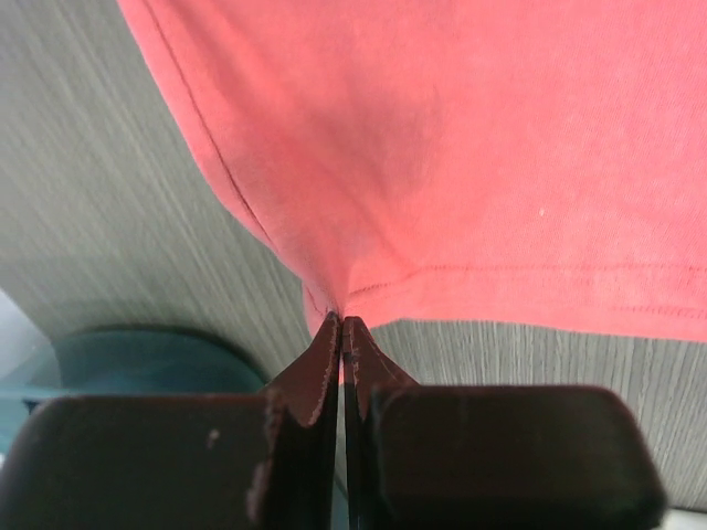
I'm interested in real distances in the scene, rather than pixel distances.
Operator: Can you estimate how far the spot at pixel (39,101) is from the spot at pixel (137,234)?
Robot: 0.077 metres
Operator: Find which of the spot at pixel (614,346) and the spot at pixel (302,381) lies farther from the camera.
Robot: the spot at pixel (614,346)
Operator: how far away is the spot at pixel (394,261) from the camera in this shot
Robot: 0.195 metres
